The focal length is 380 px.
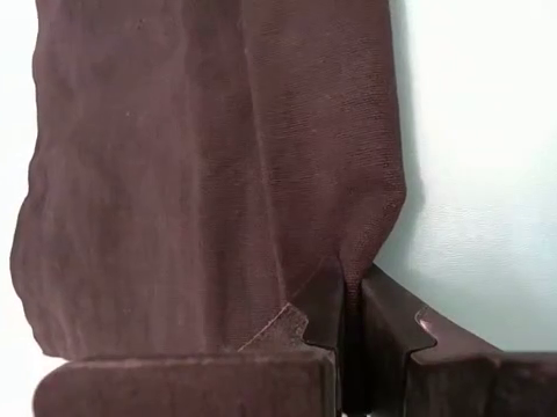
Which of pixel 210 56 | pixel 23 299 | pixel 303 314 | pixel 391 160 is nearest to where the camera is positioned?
pixel 303 314

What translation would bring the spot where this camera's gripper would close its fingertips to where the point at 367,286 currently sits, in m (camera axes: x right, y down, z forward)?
(0.000, -0.002, -0.024)

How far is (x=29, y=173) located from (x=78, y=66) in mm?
63

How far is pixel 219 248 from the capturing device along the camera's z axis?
13.5 cm

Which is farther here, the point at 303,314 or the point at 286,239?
the point at 286,239

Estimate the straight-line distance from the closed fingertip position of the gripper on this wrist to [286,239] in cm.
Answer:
2.2

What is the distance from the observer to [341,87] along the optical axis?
0.11 meters

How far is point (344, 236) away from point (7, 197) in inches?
7.76

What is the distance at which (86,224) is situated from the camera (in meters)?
0.18

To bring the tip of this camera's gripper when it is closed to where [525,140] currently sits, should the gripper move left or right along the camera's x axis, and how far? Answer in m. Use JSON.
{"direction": "right", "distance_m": 0.038}

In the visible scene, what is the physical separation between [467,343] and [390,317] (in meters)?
0.01

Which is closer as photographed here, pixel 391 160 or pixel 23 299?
pixel 391 160

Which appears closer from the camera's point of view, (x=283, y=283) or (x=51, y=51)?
(x=283, y=283)

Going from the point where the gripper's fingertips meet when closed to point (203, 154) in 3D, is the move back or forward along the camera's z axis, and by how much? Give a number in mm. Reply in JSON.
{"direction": "forward", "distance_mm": 29}

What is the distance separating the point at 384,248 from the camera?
10.3 centimetres

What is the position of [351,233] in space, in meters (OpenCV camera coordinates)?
(0.021, 0.007, 0.105)

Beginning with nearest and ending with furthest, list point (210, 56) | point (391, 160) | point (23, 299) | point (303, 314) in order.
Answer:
point (303, 314)
point (391, 160)
point (210, 56)
point (23, 299)

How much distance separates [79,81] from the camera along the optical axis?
178mm

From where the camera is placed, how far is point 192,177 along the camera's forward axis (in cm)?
14.2

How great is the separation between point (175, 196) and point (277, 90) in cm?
6.0

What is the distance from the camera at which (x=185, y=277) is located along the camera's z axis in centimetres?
14.6

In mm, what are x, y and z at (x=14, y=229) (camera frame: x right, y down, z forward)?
(-139, 12, 211)

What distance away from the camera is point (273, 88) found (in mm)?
119

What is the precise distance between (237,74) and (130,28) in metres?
0.06

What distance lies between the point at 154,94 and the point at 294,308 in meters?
0.12

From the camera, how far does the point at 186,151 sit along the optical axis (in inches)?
5.66

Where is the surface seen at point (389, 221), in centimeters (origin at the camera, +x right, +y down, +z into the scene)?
(3.0, 0.4, 9.9)
